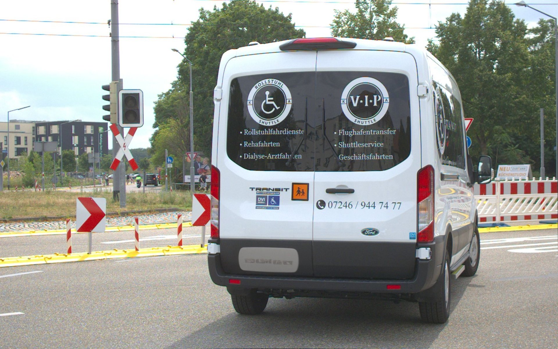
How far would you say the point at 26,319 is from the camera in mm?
9112

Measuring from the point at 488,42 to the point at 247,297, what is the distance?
48.9 metres

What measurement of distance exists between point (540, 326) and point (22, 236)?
11.6 meters

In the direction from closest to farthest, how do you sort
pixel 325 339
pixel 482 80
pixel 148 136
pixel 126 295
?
pixel 325 339, pixel 126 295, pixel 148 136, pixel 482 80

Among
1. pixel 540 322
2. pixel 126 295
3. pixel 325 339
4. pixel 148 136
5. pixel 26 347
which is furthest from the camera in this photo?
pixel 148 136

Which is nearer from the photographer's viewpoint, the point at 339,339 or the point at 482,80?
the point at 339,339

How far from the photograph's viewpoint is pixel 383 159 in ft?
25.9

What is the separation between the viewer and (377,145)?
26.2 ft

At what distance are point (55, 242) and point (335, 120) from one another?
10.3m

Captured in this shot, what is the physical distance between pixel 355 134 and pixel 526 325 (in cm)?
256

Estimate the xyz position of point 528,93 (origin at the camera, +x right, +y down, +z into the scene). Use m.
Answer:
(14.67, -4.49, 58.15)

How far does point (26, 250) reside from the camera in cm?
1572

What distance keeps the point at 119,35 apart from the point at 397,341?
83.2 feet

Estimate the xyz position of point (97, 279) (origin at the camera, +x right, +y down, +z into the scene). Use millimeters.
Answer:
(-2163, 1301, 11993)

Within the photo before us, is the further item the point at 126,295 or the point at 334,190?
the point at 126,295

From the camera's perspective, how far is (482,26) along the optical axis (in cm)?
5613

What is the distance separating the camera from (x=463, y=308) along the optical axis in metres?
9.94

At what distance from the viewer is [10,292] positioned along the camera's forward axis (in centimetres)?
1081

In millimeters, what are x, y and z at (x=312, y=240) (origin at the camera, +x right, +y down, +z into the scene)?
(288, 555, 8024)

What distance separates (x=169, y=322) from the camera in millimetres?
9090

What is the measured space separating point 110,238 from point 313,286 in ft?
34.4

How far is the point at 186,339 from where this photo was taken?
27.1 ft

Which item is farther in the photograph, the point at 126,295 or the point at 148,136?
the point at 148,136
